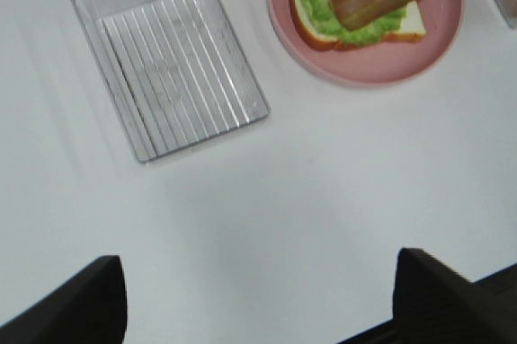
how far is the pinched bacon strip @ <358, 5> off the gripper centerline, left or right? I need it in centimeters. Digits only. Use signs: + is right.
+11.0
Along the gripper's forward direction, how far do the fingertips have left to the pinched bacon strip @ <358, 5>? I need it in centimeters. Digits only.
38.8
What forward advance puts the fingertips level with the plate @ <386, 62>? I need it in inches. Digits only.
15.1
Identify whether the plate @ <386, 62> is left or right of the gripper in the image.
right
